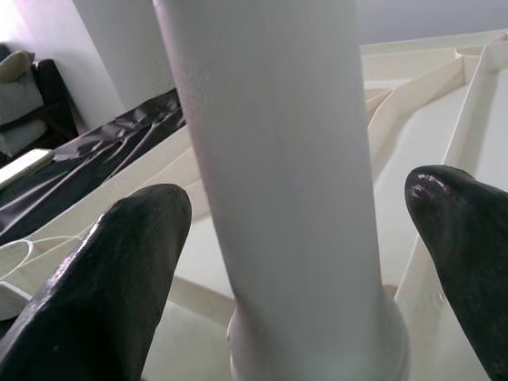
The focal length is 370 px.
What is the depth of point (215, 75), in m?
0.074
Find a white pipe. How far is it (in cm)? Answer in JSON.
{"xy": [257, 17], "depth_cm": 6.8}
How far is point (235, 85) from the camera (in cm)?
7.3
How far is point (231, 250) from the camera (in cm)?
9.0
